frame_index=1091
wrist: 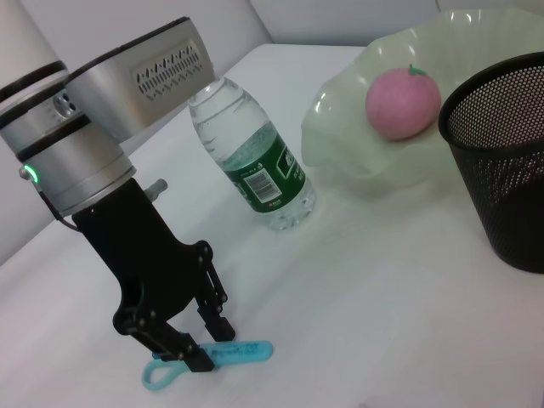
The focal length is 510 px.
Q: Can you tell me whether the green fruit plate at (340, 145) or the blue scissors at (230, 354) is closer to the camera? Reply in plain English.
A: The blue scissors sits closer.
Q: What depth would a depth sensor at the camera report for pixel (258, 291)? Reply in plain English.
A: 43.7 cm, roughly.
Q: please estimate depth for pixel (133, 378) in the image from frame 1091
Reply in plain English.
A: 43.9 cm from the camera.
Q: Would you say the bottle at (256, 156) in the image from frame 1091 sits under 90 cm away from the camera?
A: yes
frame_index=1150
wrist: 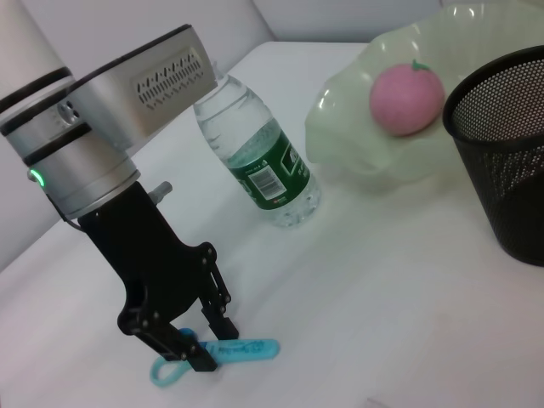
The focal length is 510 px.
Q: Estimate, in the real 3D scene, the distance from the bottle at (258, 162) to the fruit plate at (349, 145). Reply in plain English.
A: Roughly 10.1 cm in a straight line.
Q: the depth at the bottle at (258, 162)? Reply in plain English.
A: Looks like 43.0 cm.
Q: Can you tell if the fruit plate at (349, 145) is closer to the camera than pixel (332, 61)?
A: yes
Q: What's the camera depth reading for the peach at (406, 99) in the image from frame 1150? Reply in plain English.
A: The camera is 44.3 cm from the peach at (406, 99) in the image from frame 1150.
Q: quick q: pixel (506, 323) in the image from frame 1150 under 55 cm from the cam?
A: yes
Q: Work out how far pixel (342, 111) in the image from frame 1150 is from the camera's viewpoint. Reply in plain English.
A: 50.9 cm or so.
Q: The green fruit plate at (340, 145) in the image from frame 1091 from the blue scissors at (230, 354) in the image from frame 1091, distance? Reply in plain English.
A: approx 21.8 cm
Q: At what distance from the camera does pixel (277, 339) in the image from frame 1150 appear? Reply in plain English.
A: Approximately 38.9 cm.
